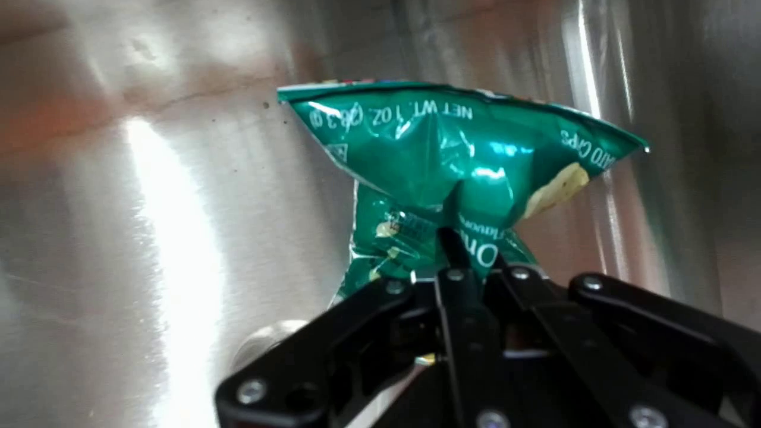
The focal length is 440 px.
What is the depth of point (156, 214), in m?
0.200
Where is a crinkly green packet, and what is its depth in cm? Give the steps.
Location: (411, 154)
Edges: (457, 88), (488, 268)
Apparent span = sqrt((488 - 457)^2 + (268 - 88)^2) = 183 px
Real span ≈ 5.8 cm
Distance from the camera = focal length * real span / apparent span = 440 * 5.8 / 183 = 13.9 cm
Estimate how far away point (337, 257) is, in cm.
20.7
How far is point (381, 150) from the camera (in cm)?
13.6
